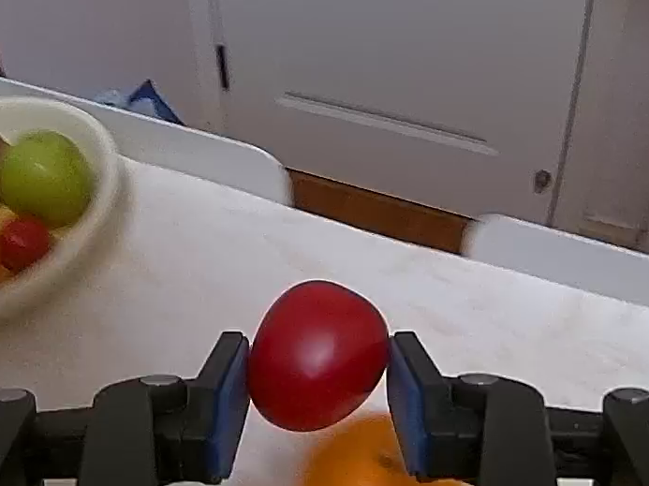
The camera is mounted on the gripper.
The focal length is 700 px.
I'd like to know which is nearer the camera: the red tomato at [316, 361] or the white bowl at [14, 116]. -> It looks like the red tomato is nearer.
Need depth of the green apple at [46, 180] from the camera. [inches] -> About 13.9 inches.
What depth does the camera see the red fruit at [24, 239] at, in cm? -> 33.8 centimetres or so.
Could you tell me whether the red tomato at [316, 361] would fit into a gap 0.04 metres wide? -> Yes
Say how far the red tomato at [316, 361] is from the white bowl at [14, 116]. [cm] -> Straight line: 37.3 centimetres.
